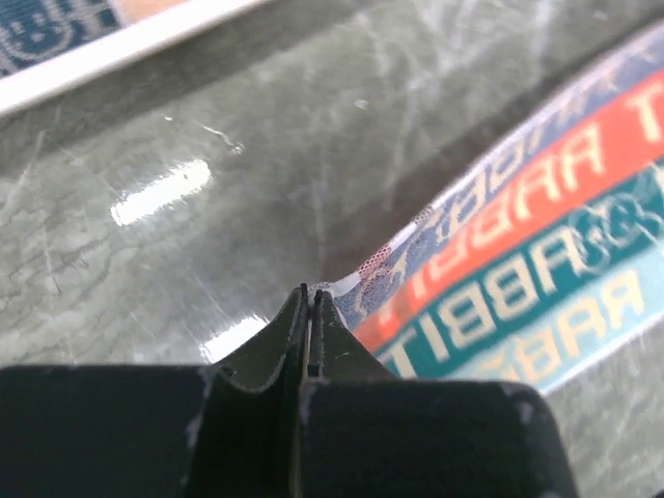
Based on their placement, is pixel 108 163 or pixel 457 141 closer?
pixel 108 163

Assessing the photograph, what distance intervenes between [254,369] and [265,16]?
8.49 inches

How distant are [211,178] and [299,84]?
75 mm

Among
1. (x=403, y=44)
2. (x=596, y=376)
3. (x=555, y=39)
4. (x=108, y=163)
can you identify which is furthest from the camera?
(x=596, y=376)

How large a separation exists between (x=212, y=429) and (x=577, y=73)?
0.331 metres

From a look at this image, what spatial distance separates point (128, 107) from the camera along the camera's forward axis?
219 mm

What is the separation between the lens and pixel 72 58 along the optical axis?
13.5 cm

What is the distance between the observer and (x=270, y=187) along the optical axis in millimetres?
244

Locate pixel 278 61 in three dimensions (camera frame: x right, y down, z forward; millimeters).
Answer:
(-30, -109, 232)

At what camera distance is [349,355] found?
8.6cm

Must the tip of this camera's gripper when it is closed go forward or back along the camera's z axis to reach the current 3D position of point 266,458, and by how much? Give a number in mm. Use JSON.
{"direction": "back", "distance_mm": 89}

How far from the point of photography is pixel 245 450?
51 mm

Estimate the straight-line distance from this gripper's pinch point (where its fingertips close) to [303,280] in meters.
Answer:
0.110

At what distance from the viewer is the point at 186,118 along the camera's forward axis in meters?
0.226

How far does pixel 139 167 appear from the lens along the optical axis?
0.226m

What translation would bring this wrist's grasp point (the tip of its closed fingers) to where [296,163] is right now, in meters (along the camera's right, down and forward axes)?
(-0.015, -0.071, 0.095)

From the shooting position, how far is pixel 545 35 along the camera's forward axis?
0.870 feet

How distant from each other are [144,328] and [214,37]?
0.563 feet

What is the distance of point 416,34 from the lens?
0.809ft

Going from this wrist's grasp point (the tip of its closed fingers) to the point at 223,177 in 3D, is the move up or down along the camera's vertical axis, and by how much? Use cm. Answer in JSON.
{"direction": "up", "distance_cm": 6.1}

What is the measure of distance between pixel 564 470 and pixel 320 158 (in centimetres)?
23.0

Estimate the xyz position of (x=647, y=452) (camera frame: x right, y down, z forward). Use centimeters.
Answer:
(28.4, 18.0, 36.0)

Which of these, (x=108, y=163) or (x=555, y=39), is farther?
(x=555, y=39)

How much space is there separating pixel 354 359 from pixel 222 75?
0.198 metres

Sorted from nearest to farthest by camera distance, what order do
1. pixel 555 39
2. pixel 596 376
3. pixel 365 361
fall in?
pixel 365 361 < pixel 555 39 < pixel 596 376

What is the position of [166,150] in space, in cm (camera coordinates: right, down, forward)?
(-9.2, -5.7, 22.7)

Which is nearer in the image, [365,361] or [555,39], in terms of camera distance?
[365,361]
